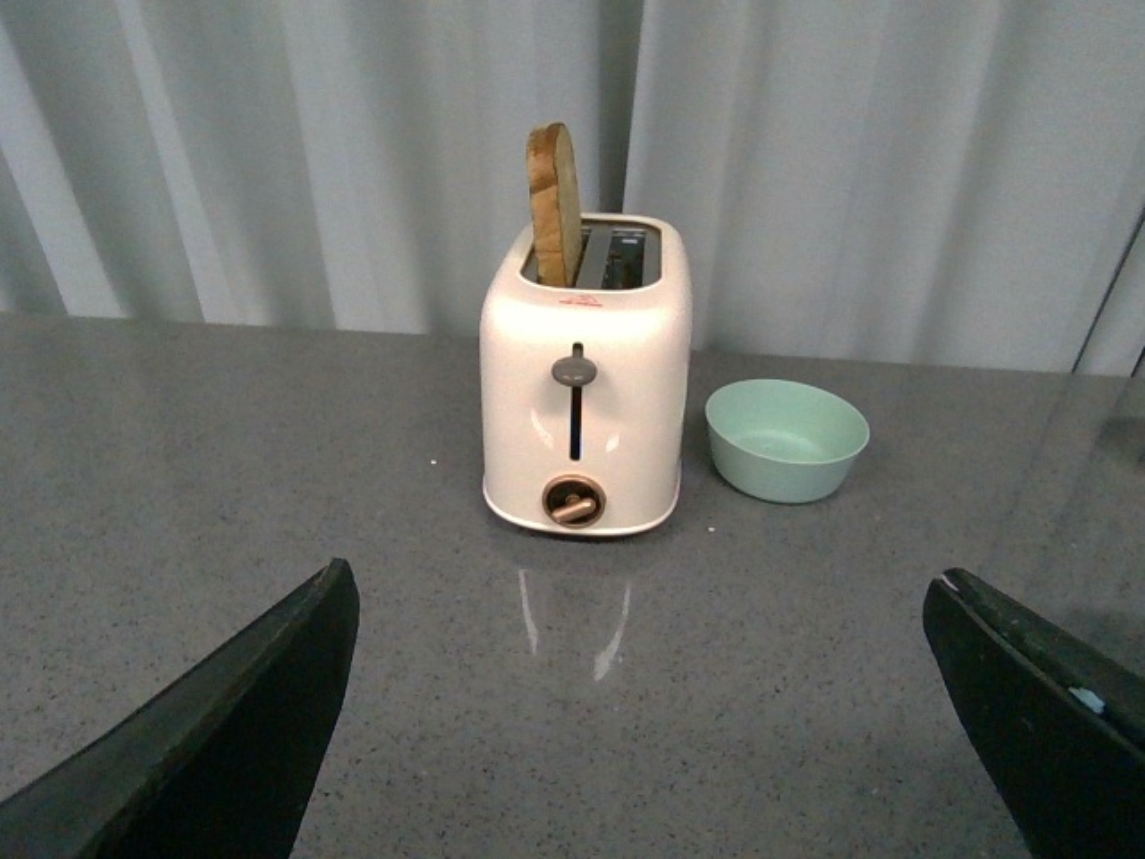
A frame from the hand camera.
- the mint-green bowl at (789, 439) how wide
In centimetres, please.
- about 11.3 centimeters
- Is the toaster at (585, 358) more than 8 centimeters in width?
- yes
